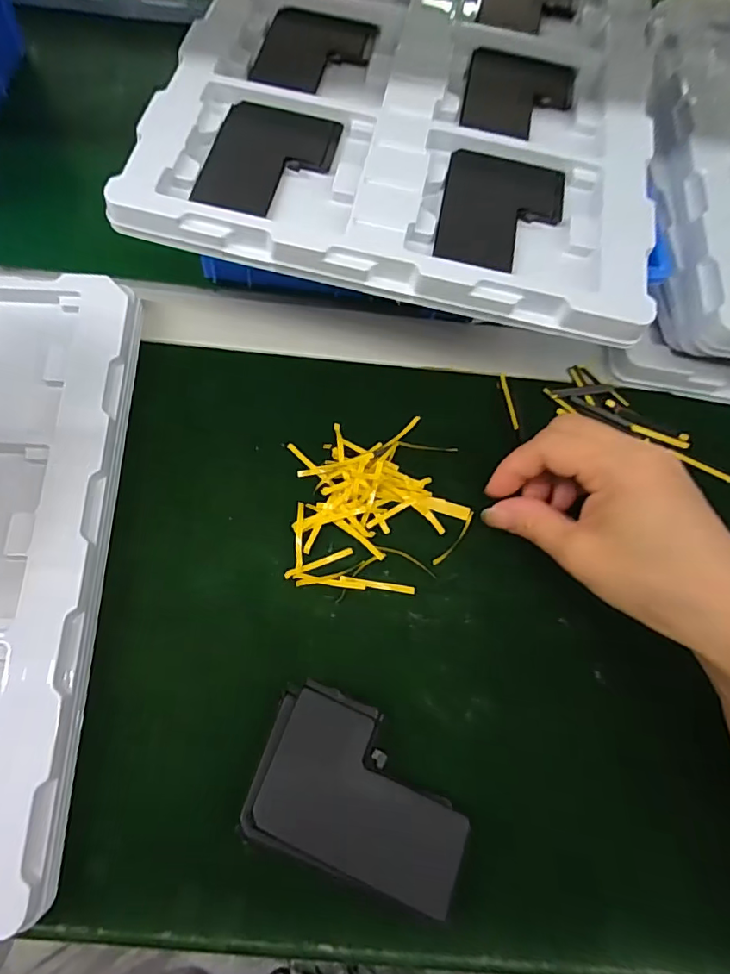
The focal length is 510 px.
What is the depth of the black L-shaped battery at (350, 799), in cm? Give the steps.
Edges: (264, 751), (467, 840)
True size ≈ 10.0 cm
Size in pixels = √((467 − 264)² + (840 − 751)²) = 222 px
Distance = focal length × true size ÷ size in pixels = 510 × 10.0 ÷ 222 = 23.0 cm
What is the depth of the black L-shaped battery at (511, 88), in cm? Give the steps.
Edges: (465, 84), (571, 106)
True size ≈ 6.8 cm
Size in pixels = √((571 − 465)² + (106 − 84)²) = 108 px
Distance = focal length × true size ÷ size in pixels = 510 × 6.8 ÷ 108 = 32.1 cm
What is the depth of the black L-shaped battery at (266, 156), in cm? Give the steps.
Edges: (213, 142), (329, 169)
True size ≈ 6.6 cm
Size in pixels = √((329 − 213)² + (169 − 142)²) = 119 px
Distance = focal length × true size ÷ size in pixels = 510 × 6.6 ÷ 119 = 28.3 cm
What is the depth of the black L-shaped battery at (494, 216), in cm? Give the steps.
Edges: (442, 195), (560, 222)
True size ≈ 6.6 cm
Size in pixels = √((560 − 442)² + (222 − 195)²) = 121 px
Distance = focal length × true size ÷ size in pixels = 510 × 6.6 ÷ 121 = 27.8 cm
